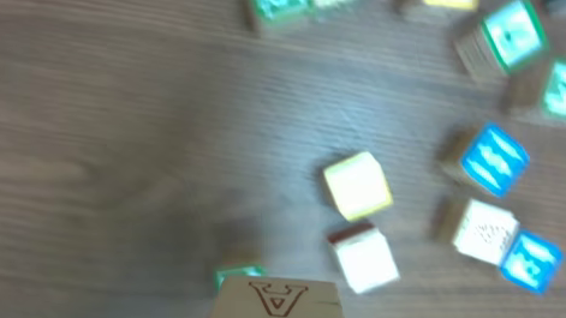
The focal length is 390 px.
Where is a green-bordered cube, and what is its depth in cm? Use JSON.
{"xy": [505, 42], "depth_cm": 21.5}
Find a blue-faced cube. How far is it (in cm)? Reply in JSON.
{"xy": [534, 256], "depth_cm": 23.8}
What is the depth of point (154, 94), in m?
0.244
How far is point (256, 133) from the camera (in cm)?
25.1
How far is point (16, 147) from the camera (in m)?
0.247
